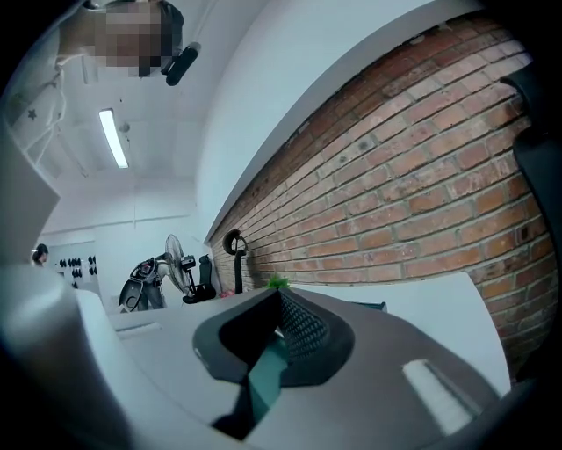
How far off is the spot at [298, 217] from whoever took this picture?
0.610 m.

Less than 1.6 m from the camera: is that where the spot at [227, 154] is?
Yes.

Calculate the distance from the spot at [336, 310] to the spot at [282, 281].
0.424 m.

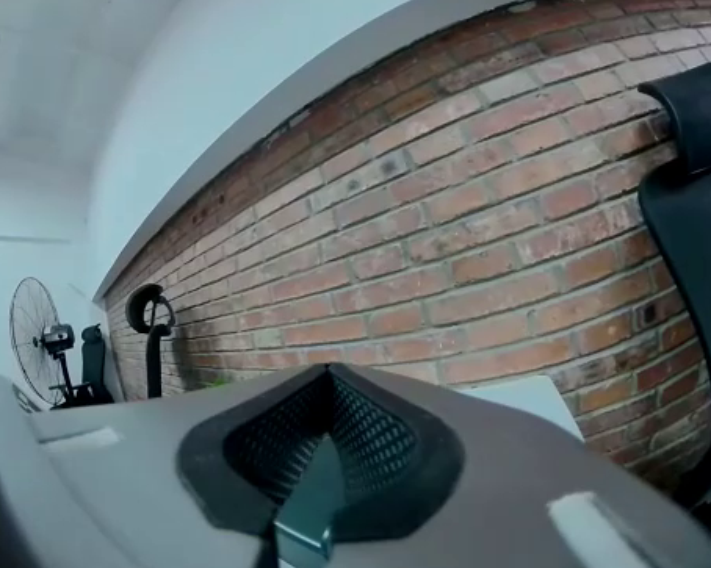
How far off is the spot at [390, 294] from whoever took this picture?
0.457 m.

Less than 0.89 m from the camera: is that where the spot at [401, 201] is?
Yes.

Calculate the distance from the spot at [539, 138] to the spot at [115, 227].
1.757 m.

